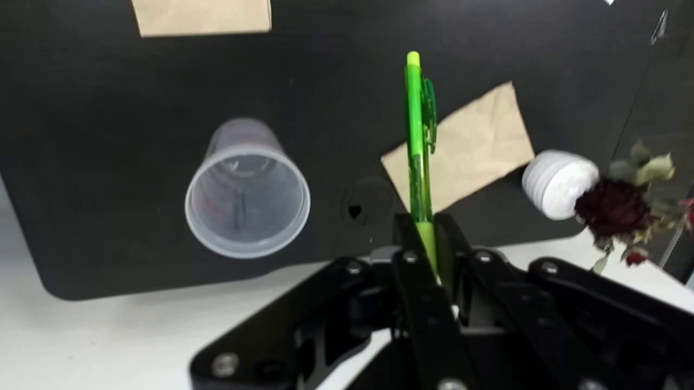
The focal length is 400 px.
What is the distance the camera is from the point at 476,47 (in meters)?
0.413

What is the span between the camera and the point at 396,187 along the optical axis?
468 mm

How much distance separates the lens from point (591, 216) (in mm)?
478

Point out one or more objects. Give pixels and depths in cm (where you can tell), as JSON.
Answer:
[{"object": "white vase", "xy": [561, 181], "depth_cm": 47.8}, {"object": "clear cup", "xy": [246, 203]}, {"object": "green pen", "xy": [415, 116]}]

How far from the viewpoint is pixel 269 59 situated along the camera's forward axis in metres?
0.361

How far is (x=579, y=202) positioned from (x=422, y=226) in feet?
1.338

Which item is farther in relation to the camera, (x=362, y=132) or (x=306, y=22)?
(x=362, y=132)

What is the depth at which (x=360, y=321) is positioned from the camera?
0.401 ft

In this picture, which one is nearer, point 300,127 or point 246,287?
point 300,127

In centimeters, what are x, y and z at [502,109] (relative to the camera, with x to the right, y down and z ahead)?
(17.5, -10.1, 45.7)

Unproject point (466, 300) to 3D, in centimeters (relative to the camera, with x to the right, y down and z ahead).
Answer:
(3.8, 3.4, 12.9)

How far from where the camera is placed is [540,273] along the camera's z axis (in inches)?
4.64

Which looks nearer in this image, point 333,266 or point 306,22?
point 333,266

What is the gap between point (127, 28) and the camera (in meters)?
0.320

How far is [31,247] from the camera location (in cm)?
38.4

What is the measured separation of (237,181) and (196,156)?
0.047 m

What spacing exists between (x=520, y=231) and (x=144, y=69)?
1.646 feet

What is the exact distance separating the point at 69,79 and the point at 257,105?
0.151m
